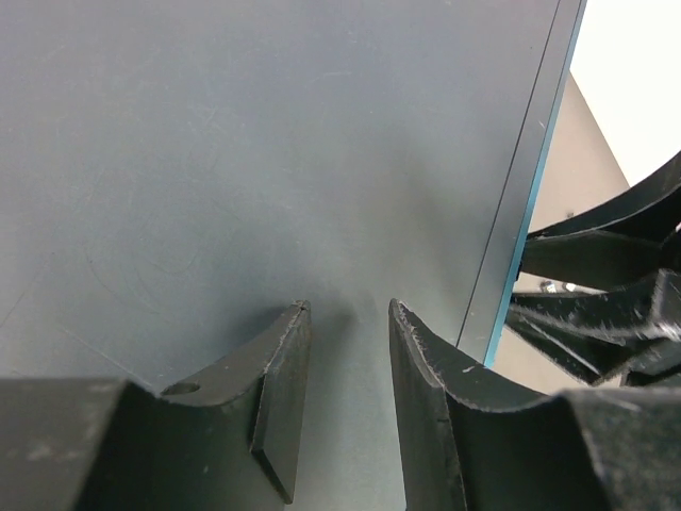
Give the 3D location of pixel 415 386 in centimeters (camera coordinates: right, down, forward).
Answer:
(1.4, 2.6, 8.4)

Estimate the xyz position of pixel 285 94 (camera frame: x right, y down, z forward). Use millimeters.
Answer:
(-25, -67, 173)

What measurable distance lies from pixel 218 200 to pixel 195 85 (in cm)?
4.7

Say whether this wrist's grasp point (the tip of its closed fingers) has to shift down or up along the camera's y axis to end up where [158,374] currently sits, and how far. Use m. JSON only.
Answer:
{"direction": "down", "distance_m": 0.020}

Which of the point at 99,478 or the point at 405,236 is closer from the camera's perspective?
the point at 99,478

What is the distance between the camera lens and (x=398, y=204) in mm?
183

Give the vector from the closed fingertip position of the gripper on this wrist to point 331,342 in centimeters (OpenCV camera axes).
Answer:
(-0.7, 1.4, 1.2)

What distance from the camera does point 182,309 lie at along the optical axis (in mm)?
142

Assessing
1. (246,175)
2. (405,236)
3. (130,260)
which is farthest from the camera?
(405,236)

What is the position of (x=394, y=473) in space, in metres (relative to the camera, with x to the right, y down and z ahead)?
(0.019, 0.086, 0.163)

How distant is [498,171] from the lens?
0.21 meters

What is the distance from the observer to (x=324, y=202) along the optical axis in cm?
17.0

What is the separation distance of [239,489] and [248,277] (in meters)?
0.10

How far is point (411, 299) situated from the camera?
0.18 metres

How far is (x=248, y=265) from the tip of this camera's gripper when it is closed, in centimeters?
4.0

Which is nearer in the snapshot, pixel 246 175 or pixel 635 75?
pixel 246 175

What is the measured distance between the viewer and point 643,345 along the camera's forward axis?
0.15 metres

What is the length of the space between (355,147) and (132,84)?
0.09 m

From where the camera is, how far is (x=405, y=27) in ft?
0.67

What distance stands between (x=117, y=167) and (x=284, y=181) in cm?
5.9

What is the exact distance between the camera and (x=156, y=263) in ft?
0.46

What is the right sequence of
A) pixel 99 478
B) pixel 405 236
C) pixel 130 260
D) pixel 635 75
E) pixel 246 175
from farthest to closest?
pixel 635 75
pixel 405 236
pixel 246 175
pixel 130 260
pixel 99 478

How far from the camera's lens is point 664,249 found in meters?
0.18

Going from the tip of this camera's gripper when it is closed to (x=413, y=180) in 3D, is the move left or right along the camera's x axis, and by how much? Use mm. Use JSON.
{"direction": "right", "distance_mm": 30}

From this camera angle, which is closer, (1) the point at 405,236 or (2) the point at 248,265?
(2) the point at 248,265

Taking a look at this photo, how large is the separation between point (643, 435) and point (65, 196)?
0.16m

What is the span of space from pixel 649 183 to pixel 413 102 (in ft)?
0.35
